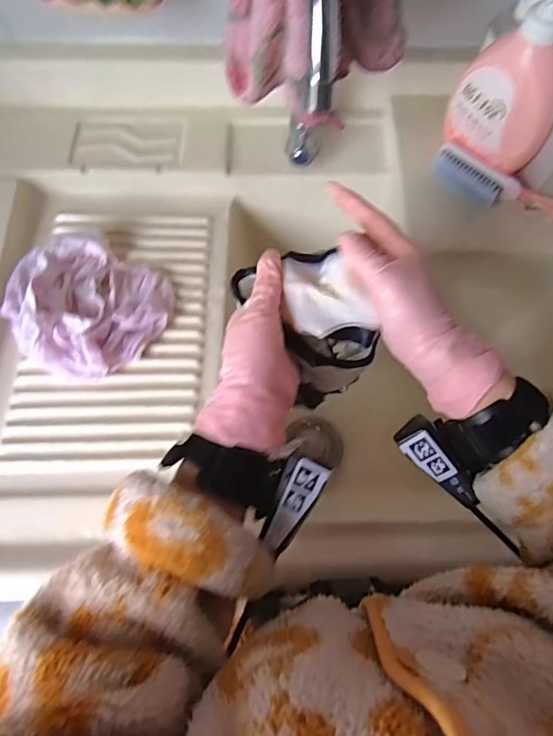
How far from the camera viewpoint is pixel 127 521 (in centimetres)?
28.9

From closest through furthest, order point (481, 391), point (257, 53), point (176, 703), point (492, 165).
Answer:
1. point (176, 703)
2. point (481, 391)
3. point (257, 53)
4. point (492, 165)

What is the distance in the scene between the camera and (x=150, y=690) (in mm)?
242

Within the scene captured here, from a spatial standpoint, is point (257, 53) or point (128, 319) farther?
point (128, 319)

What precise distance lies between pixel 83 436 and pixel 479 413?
370 millimetres

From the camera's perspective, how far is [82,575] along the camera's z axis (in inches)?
11.47

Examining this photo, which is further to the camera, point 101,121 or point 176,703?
point 101,121

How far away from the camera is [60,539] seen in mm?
434

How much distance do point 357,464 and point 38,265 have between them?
456 mm

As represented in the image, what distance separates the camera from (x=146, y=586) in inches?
10.83

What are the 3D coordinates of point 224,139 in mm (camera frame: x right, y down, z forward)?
(-65, -289, 570)

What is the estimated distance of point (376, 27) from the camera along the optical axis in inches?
13.60

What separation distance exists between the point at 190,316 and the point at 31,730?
1.216ft

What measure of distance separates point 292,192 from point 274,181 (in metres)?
0.026

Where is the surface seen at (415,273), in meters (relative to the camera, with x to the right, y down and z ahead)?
(0.095, -0.065, 0.315)

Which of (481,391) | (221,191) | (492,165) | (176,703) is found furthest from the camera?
(221,191)

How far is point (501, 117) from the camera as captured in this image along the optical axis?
17.95 inches

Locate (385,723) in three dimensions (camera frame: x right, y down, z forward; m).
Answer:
(0.040, 0.130, 0.180)

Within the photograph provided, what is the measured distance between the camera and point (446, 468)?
1.120 ft

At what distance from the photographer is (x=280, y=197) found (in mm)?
581

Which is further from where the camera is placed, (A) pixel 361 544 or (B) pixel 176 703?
(A) pixel 361 544

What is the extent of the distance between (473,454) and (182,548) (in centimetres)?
20.8

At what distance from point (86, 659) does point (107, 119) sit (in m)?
0.588
